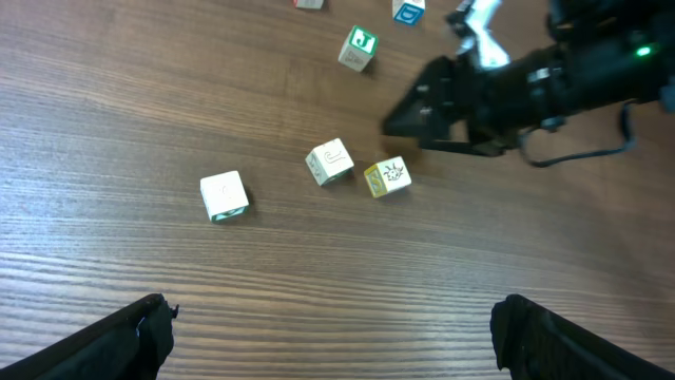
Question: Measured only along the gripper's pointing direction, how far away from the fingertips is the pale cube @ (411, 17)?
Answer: 16.1 inches

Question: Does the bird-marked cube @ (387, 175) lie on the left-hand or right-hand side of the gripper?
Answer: Right

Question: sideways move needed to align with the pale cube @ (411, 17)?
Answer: Right: 3.6 inches

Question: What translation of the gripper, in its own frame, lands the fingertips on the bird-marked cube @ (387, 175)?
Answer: Right: 1.8 inches, then down: 2.4 inches, then forward: 9.2 inches

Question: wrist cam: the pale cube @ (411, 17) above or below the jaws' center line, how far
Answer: Up: 3.1 inches

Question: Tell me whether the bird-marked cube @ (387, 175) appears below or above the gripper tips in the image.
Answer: Above

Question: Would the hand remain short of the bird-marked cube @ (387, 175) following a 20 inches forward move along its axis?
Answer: No

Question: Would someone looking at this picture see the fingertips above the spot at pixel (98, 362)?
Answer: Yes

